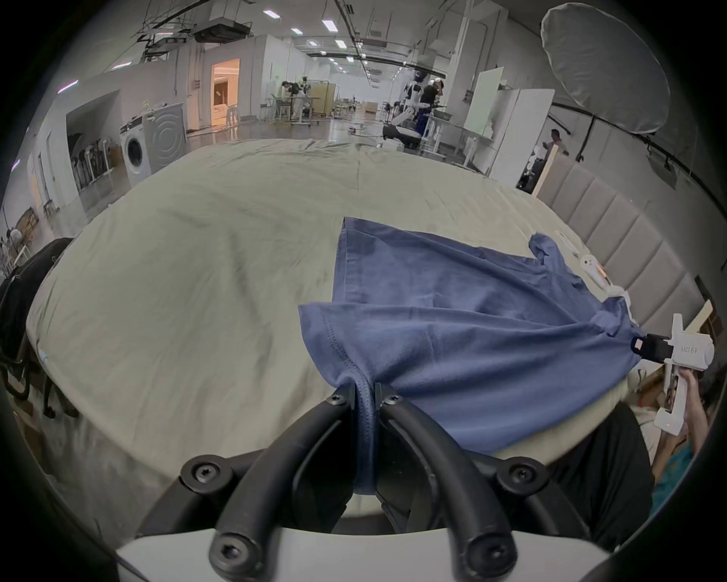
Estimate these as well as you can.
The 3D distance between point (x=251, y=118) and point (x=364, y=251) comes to 7.16 m.
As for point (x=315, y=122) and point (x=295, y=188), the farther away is point (x=315, y=122).
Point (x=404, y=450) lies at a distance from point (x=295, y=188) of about 0.48 m.
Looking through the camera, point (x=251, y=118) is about 4.32 m away.
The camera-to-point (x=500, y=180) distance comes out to 2.51 m.
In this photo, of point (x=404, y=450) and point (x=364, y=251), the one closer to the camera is point (x=404, y=450).
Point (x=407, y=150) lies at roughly 3.12 m from the camera.
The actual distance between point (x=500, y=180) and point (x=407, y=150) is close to 1.61 m.
